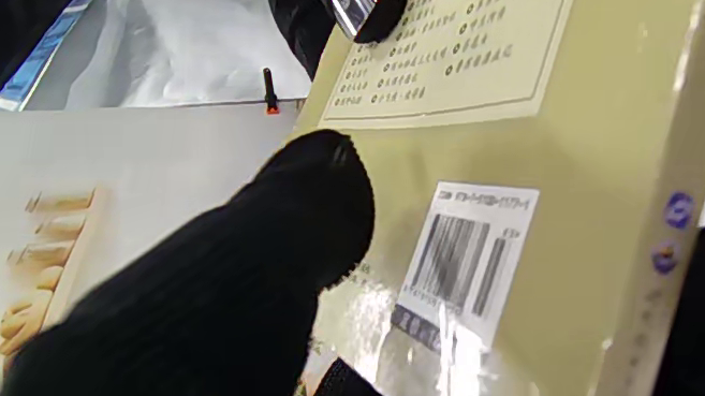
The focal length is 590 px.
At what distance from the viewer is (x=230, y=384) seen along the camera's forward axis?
2.63 inches

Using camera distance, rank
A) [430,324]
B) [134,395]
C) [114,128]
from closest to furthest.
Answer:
[134,395], [430,324], [114,128]

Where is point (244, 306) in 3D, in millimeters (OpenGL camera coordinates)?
(-12, -13, -71)

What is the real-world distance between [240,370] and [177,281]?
0.041ft

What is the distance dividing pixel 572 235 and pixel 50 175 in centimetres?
111.0

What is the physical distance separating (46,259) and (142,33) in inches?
81.21

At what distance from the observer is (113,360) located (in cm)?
6.4

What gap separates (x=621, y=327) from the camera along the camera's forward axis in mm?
63

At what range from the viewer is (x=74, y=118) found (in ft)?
3.849

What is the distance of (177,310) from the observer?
68mm

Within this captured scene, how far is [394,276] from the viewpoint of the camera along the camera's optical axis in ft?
0.375

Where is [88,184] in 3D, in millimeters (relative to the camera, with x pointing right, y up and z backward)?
(-422, 21, -1035)

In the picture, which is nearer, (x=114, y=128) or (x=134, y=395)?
(x=134, y=395)

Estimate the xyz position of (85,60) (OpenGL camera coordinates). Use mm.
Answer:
(-1044, 543, -2547)

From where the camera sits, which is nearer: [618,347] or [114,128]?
[618,347]

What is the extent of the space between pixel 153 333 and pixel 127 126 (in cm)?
116.7

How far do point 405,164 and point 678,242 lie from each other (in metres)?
0.069

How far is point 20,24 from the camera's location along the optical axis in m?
5.120

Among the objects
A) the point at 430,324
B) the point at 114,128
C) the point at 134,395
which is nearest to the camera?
the point at 134,395

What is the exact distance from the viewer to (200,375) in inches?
2.58

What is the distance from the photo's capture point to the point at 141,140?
3.695 ft

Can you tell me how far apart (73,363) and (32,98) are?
2377 millimetres
